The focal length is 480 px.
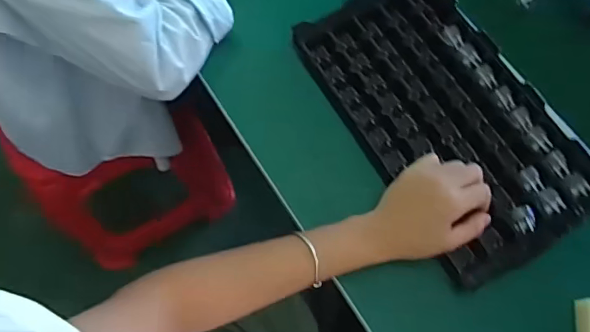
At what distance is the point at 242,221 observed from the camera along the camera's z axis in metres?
1.307

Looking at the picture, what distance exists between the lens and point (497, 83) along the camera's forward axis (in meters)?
0.570

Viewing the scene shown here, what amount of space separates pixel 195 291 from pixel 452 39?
16.70 inches

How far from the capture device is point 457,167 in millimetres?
491

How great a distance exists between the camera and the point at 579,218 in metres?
0.519

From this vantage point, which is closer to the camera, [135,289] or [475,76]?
[135,289]

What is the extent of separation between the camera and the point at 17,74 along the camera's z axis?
0.585 meters

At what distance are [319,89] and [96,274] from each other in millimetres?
863

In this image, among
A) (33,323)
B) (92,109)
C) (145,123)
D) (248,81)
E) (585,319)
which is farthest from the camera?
(145,123)

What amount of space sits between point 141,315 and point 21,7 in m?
0.318

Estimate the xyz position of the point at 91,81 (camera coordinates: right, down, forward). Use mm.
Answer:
(-278, -116, 659)

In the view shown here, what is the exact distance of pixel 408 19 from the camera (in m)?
0.603

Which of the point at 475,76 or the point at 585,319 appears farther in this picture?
the point at 475,76

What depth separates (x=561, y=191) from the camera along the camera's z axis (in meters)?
0.516

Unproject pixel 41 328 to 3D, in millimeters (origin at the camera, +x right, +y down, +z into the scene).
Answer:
(-140, 90, 262)

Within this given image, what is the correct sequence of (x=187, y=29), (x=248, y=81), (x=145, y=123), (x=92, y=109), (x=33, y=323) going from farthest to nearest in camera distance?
(x=145, y=123), (x=92, y=109), (x=248, y=81), (x=187, y=29), (x=33, y=323)

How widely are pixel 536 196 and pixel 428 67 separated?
0.640 feet

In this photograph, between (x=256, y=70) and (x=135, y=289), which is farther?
(x=256, y=70)

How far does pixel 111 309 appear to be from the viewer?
1.282 ft

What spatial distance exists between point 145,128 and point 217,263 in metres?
0.405

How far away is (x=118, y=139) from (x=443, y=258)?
546mm

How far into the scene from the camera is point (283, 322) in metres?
0.624

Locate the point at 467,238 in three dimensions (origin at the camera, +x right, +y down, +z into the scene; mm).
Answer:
(176, 74, 485)
